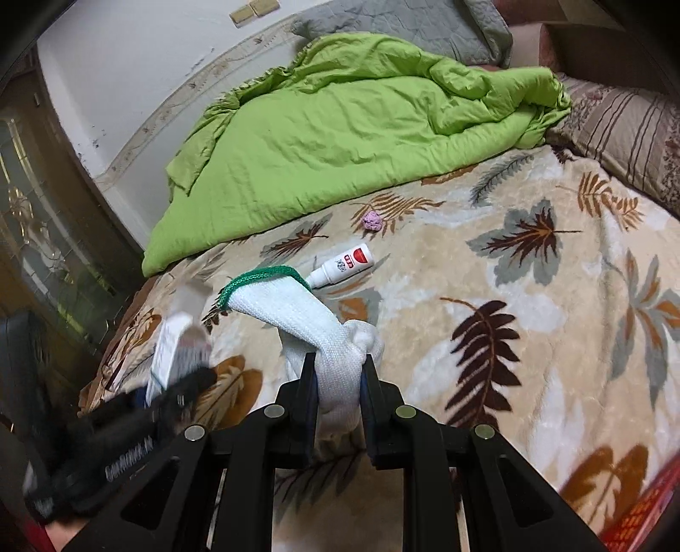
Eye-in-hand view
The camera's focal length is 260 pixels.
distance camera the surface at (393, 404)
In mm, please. 85
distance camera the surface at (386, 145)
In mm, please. 482
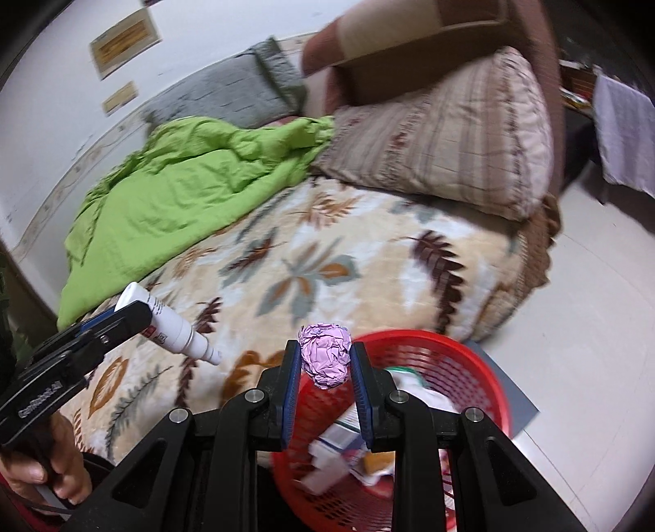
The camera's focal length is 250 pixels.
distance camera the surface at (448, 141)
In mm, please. 318
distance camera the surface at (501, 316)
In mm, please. 379
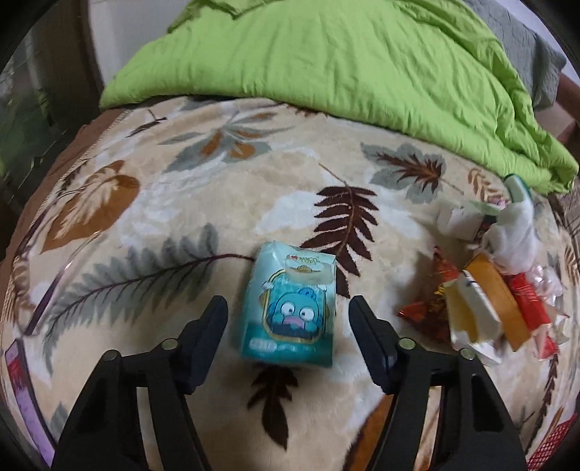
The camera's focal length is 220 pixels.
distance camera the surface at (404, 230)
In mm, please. 196
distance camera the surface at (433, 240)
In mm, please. 192
